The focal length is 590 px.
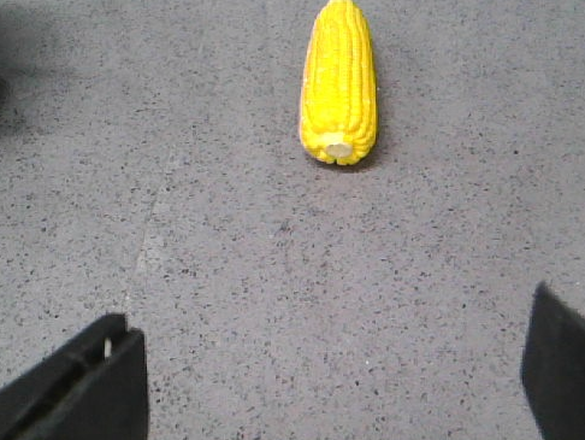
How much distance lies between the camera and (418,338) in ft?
1.037

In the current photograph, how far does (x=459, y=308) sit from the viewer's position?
0.326m

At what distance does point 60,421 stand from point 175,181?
31.2 centimetres

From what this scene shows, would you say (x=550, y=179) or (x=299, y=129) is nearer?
(x=550, y=179)

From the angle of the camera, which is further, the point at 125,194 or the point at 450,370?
the point at 125,194

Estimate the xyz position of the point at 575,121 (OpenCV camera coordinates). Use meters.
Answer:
(0.204, -0.071, 0.418)

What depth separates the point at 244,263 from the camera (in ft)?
1.147

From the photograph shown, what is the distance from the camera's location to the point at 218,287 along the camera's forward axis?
13.39 inches

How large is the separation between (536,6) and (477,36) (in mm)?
77

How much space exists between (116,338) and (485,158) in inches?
13.35

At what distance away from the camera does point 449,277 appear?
0.339 meters

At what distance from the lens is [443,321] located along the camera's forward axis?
1.055 feet

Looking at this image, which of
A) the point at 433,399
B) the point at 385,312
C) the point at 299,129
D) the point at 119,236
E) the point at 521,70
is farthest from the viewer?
the point at 521,70

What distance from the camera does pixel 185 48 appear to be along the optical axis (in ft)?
1.595

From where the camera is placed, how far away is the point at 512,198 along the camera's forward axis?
1.228 ft

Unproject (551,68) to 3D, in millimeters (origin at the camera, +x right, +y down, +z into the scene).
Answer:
(205, -120, 457)

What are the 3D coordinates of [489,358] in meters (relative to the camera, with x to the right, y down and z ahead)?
(0.102, 0.071, 0.308)

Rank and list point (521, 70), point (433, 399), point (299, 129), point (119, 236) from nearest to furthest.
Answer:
1. point (433, 399)
2. point (119, 236)
3. point (299, 129)
4. point (521, 70)

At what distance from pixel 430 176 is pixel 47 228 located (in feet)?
0.797

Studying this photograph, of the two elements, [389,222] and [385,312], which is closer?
[385,312]

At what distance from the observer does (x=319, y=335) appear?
31.9 cm

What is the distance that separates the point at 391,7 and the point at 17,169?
1.091 feet

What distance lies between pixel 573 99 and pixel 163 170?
30.4 centimetres
